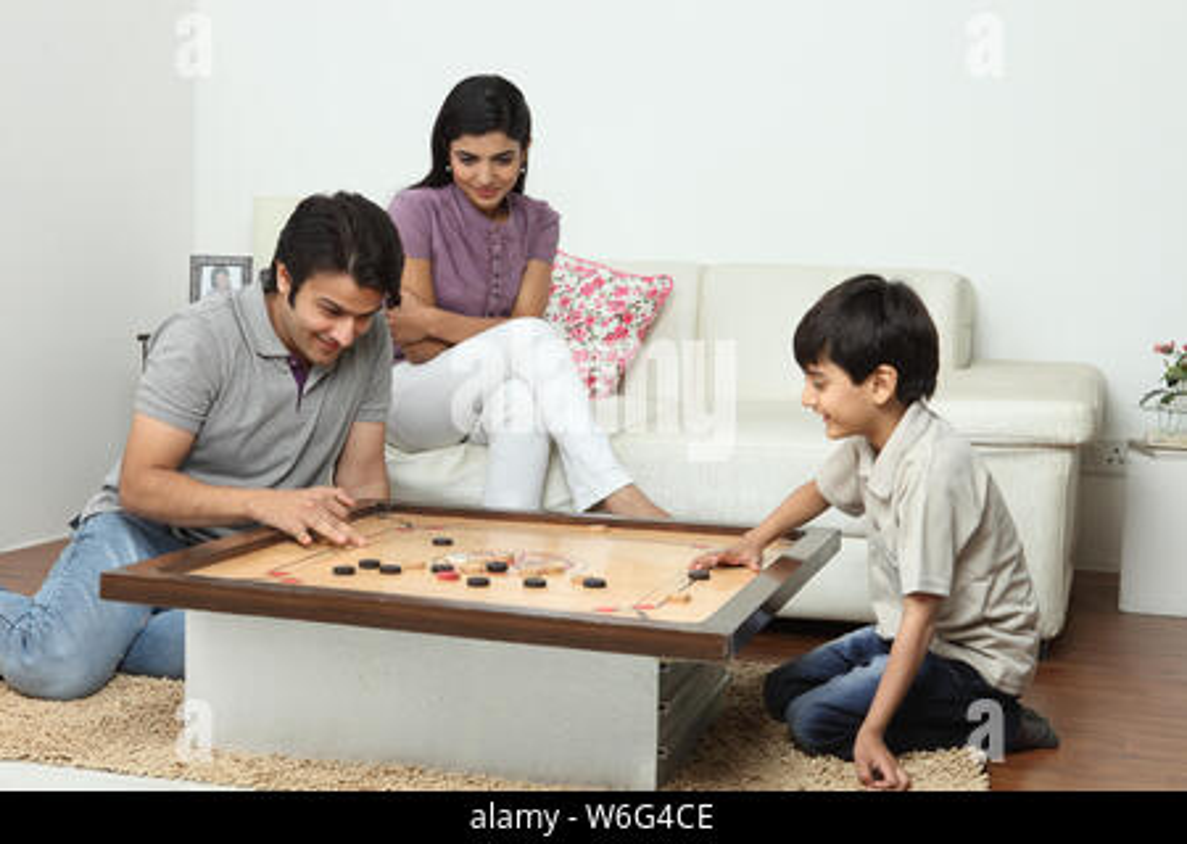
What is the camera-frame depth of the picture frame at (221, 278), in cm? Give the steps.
Edges: (189, 278), (252, 278)
Real size across the view ~ 17.3 cm
Size in pixels = 252 - 189 = 63 px
Focal length ~ 1360 px
Depth = focal length * real size / size in pixels = 1360 * 17.3 / 63 = 373.5 cm
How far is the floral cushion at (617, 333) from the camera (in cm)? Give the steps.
Edges: (623, 269), (594, 397)
Real size across the view ~ 30.4 cm
Size in pixels = sqrt((623 - 594)**2 + (397 - 269)**2) = 131 px
Depth = focal length * real size / size in pixels = 1360 * 30.4 / 131 = 315.6 cm
